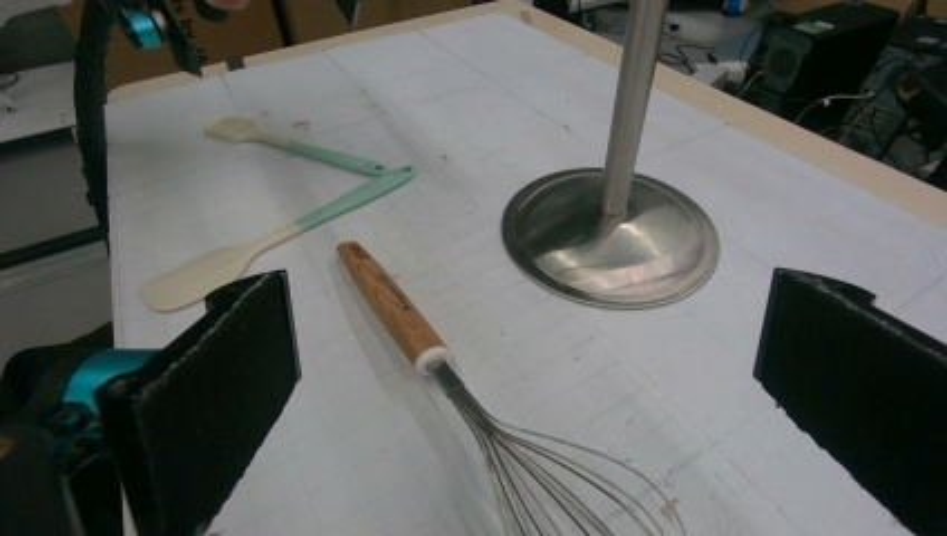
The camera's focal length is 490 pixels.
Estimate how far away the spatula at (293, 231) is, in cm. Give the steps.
True span ≈ 20.5 cm
Endpoints: (146, 303), (414, 174)
Span in the image = √((414 - 146)² + (303 - 174)²) = 297 px
Depth = focal length × true span / span in the image = 490 × 20.5 / 297 = 33.8 cm
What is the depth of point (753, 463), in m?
0.220
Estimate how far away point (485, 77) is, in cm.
53.0
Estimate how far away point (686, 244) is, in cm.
32.0
